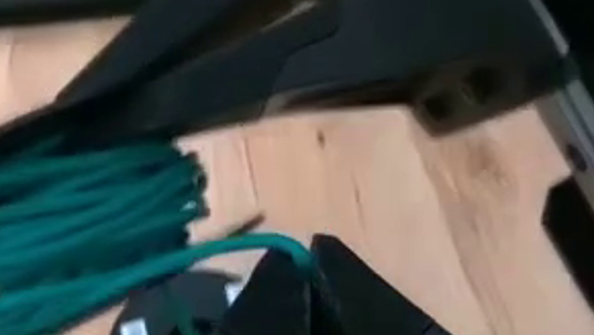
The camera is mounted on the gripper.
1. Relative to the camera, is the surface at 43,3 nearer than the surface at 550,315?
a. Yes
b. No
b.
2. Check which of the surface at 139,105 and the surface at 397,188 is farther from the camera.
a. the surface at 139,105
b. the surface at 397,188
b.
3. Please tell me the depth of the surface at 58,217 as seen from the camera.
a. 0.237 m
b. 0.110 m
b.
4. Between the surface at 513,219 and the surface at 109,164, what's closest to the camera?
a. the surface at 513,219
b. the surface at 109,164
b.
